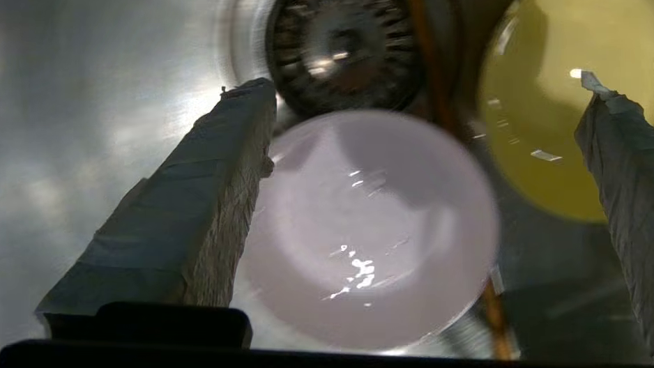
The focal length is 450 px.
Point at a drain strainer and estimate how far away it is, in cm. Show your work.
Pixel: (340, 46)
Endpoints: (266, 42), (411, 31)
Span in the image = sqrt((411 - 266)**2 + (42 - 31)**2) = 145 px
Real span ~ 7.1 cm
Distance from the camera = focal length * real span / span in the image = 450 * 7.1 / 145 = 22.0 cm
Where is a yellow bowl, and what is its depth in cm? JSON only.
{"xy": [638, 13], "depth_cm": 21.4}
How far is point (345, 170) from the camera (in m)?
0.196
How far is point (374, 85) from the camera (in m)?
0.225
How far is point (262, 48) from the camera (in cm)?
21.8
